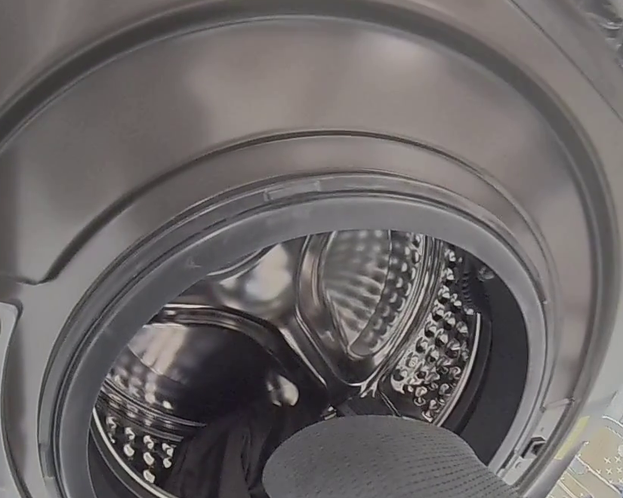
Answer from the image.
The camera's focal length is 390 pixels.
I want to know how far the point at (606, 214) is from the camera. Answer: It's roughly 0.209 metres from the lens.
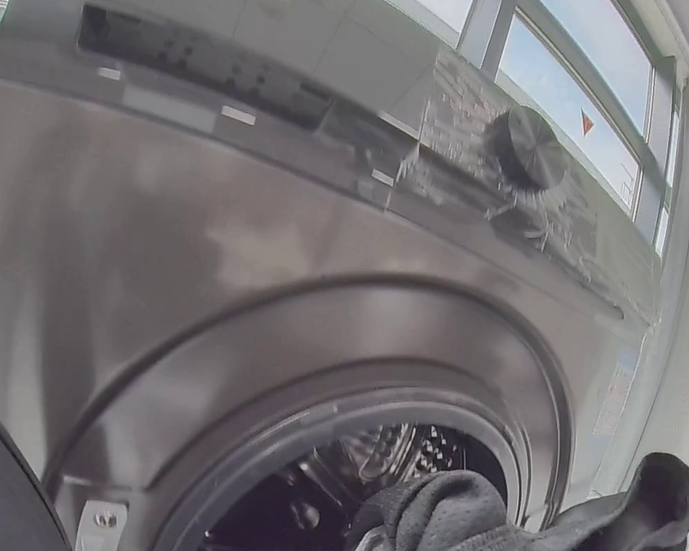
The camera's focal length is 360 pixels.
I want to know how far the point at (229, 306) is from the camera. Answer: It's roughly 0.165 metres from the lens.
